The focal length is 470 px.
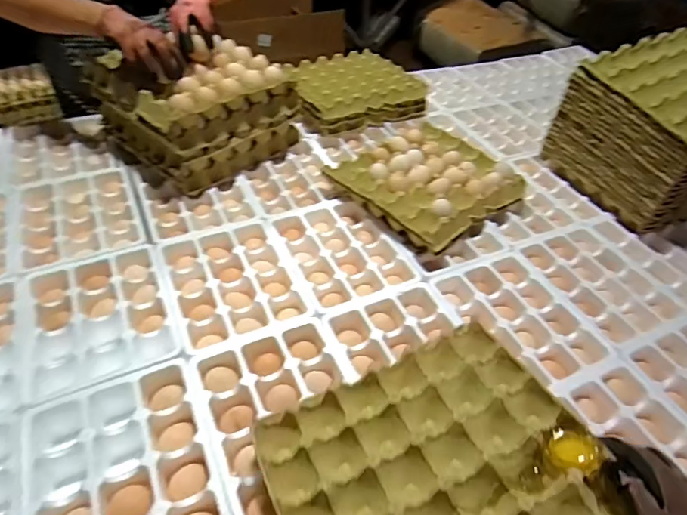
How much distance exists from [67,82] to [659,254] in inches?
52.79

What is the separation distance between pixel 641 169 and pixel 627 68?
0.19 m

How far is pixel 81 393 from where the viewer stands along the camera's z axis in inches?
23.43

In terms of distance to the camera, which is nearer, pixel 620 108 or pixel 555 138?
pixel 620 108

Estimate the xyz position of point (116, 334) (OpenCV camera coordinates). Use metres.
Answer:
(-0.323, 0.111, 0.691)

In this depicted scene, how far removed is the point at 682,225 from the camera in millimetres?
970

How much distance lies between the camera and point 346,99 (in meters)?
1.06

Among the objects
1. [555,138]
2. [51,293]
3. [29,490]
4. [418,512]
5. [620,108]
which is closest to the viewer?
[418,512]

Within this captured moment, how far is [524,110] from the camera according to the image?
4.142ft

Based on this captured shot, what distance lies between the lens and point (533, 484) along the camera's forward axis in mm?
438

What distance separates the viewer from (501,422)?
484mm

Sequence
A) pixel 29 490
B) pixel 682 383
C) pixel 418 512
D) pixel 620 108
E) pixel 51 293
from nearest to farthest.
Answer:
pixel 418 512 → pixel 29 490 → pixel 682 383 → pixel 51 293 → pixel 620 108

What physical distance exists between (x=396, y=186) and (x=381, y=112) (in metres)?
0.33

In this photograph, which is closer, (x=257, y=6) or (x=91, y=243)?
(x=91, y=243)

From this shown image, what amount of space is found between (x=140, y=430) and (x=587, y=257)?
0.77m

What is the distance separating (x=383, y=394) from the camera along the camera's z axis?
534 millimetres

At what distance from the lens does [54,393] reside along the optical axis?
0.60m

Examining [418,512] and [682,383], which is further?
[682,383]

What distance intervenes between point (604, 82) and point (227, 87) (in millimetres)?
690

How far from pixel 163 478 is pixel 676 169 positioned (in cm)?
89.8

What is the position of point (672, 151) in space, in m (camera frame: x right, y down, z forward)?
(0.560, -0.180, 0.767)

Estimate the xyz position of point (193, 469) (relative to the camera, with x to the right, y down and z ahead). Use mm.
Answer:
(-175, 250, 564)

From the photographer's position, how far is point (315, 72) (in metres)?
1.17
